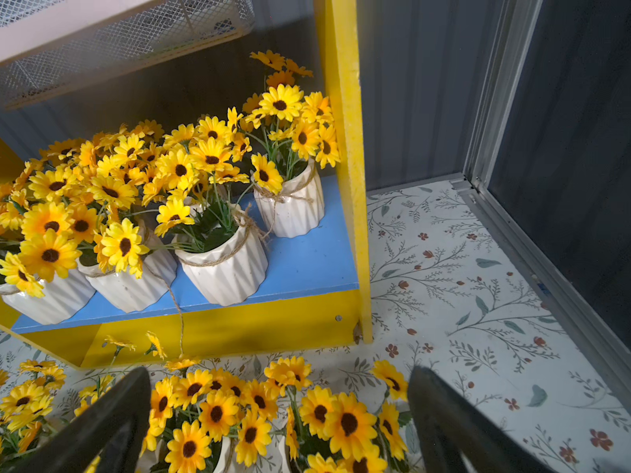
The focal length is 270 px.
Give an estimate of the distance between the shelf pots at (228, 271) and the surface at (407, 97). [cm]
45.9 cm.
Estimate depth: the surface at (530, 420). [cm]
32.6 cm.
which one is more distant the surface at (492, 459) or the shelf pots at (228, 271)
The shelf pots at (228, 271).
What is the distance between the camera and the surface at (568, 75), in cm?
40.5 cm.
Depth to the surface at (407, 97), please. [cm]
52.3 cm.
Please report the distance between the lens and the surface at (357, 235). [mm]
253 mm.
